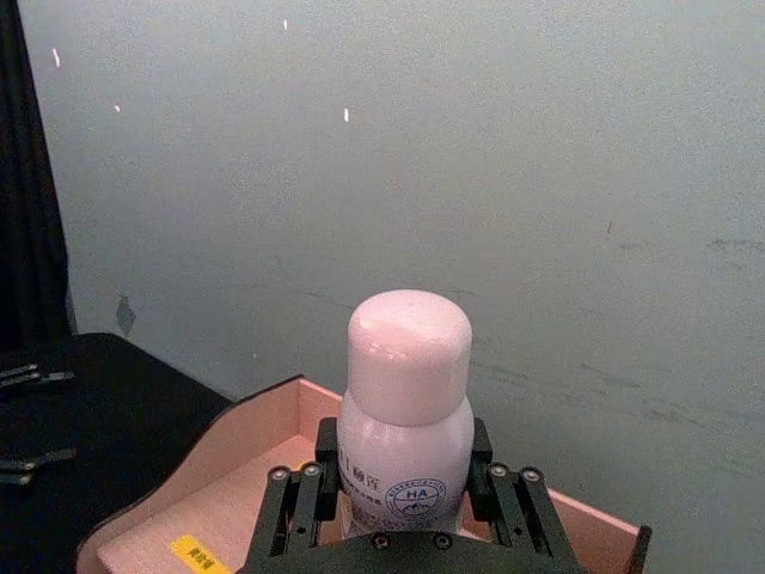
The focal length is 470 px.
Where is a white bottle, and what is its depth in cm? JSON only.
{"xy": [404, 423], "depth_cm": 12.3}
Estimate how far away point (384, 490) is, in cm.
12.9
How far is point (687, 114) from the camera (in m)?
0.275
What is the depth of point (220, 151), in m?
0.550
